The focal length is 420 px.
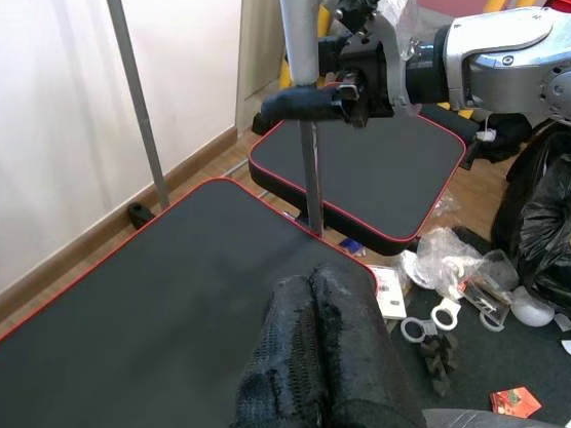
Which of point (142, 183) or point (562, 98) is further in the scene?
point (142, 183)

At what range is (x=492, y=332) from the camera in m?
0.997

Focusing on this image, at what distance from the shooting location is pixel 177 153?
111.0 centimetres

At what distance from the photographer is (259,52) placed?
1.359 m

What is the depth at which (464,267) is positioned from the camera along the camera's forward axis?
108.0 centimetres

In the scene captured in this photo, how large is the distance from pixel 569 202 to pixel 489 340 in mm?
410

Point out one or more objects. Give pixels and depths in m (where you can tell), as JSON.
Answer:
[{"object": "black bag", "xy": [562, 228], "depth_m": 0.948}, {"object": "metal pole", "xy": [310, 178]}]

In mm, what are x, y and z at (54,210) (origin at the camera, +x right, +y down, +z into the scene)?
(-477, -6, 864)

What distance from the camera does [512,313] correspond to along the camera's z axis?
1.037m

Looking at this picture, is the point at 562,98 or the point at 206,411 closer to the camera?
the point at 562,98

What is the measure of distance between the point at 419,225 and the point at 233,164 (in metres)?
0.769

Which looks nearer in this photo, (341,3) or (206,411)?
(341,3)

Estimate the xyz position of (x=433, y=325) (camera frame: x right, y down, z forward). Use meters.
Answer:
(0.354, 0.267, 0.979)

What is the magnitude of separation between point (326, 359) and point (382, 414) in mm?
12

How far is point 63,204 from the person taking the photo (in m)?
0.874

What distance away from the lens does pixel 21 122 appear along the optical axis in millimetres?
708

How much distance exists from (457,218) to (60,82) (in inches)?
42.04

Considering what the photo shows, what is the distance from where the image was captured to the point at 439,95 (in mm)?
289
